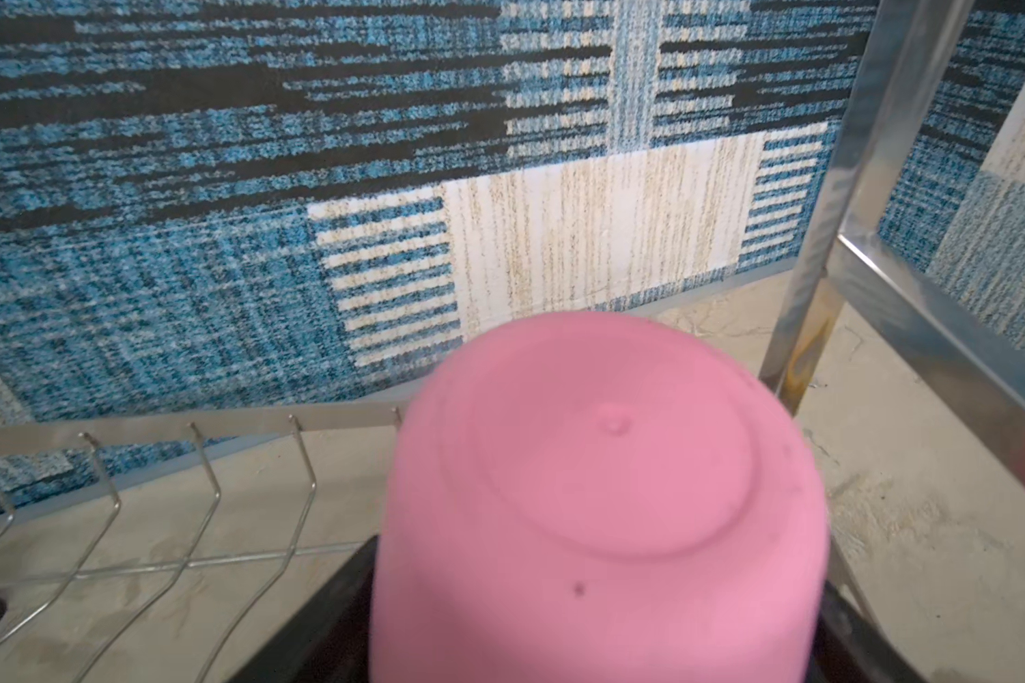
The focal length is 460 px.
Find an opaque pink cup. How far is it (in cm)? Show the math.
Position in the image: (596, 505)
Endpoints: (385, 516), (827, 516)
Apparent size = 827 - 385 = 442 px
Real size ≈ 5.9 cm
Depth = focal length * real size / apparent size = 460 * 5.9 / 442 = 6.1 cm
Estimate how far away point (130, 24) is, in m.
0.178
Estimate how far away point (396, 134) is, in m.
0.242
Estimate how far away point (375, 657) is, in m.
0.067
